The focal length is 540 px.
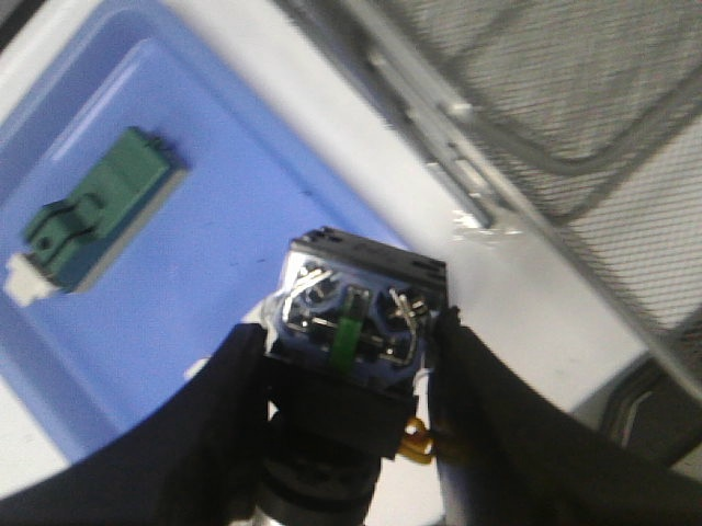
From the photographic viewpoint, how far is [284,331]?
0.375 feet

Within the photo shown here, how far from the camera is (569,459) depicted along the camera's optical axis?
0.067 meters

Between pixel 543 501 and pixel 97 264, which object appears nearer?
pixel 543 501

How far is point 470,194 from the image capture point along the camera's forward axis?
0.336m

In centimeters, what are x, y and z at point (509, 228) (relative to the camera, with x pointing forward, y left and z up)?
(34.3, -10.0, 0.7)

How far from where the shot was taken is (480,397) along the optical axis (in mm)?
85

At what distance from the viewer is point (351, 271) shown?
0.113 metres

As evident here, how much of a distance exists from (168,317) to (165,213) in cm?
7.5

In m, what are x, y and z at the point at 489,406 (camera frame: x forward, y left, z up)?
(0.082, -0.021, -0.025)

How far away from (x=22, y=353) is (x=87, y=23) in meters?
0.239

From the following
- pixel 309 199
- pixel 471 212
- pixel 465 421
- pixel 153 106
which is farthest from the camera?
pixel 153 106

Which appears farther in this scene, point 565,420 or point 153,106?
point 153,106

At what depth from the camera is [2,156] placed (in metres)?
0.391

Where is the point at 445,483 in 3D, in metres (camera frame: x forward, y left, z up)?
(0.107, -0.019, -0.048)

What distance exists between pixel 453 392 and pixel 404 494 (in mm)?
288

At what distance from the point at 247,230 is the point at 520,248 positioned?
183 mm

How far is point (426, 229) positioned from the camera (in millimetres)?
353

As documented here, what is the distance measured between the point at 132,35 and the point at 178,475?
0.390 metres

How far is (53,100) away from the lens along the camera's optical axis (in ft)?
1.266

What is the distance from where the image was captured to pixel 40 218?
0.357 m

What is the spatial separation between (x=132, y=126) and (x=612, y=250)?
1.057 feet

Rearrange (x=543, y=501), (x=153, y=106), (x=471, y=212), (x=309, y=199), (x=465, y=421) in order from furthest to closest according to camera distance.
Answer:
(x=153, y=106) > (x=309, y=199) > (x=471, y=212) > (x=465, y=421) > (x=543, y=501)

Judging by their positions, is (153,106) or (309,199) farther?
(153,106)
